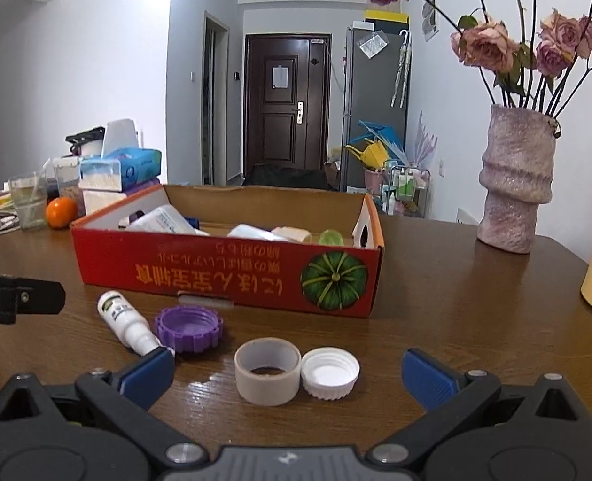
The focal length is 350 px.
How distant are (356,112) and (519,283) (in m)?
2.79

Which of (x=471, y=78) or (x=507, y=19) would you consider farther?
(x=471, y=78)

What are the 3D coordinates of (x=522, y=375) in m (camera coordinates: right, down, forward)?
(0.192, 0.109, 0.234)

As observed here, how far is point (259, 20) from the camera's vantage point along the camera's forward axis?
4.13 metres

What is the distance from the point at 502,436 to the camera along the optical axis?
0.05 metres

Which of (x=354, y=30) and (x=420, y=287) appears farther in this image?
(x=354, y=30)

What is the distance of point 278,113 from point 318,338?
15.508 ft

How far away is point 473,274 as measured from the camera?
16.88 inches

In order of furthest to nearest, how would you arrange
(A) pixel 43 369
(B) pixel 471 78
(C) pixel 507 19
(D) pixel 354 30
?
(D) pixel 354 30 → (B) pixel 471 78 → (C) pixel 507 19 → (A) pixel 43 369

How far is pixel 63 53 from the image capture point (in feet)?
8.13

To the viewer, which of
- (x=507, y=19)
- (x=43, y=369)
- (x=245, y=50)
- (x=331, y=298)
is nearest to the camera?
(x=43, y=369)

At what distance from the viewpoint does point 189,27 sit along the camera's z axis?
274.5cm

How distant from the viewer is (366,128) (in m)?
2.59

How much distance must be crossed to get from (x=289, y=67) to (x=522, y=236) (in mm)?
4572

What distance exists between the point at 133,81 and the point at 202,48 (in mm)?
970

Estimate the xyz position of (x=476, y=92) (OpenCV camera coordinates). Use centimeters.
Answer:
(78.7, -66.3, 129.3)

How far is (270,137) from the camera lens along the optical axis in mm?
4757

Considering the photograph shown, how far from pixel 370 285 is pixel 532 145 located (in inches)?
15.22

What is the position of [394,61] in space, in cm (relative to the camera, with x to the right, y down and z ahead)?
(85.8, -157.8, 269.7)

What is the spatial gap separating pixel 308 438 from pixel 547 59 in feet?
1.73

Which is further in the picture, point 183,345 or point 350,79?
point 350,79

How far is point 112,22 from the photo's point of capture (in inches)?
92.73

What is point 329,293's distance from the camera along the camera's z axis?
1.025 feet
